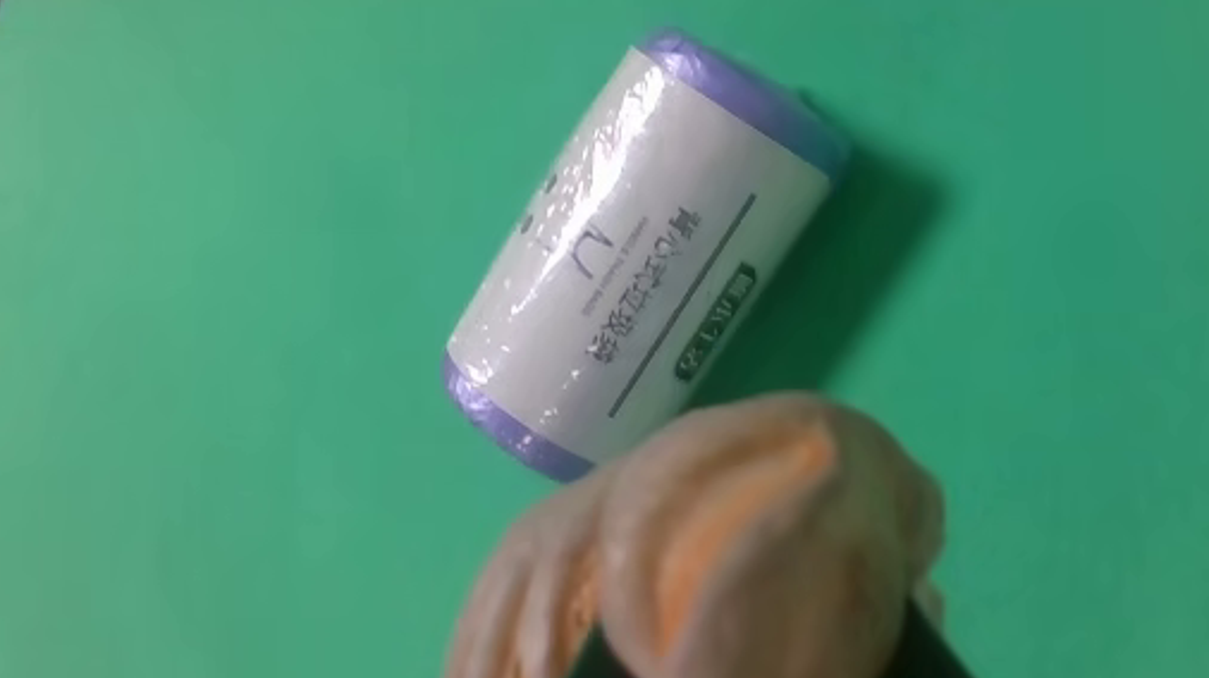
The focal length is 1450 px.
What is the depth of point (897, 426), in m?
0.367
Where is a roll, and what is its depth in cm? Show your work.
Pixel: (667, 213)
Edge pixels: (509, 450), (759, 76)
Size in pixels = √((759 − 509)² + (450 − 76)²) = 450 px
Physical size ≈ 11.3 cm
Depth = focal length × physical size ÷ size in pixels = 1450 × 11.3 ÷ 450 = 36.4 cm
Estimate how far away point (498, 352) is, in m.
0.371
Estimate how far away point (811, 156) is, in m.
0.368
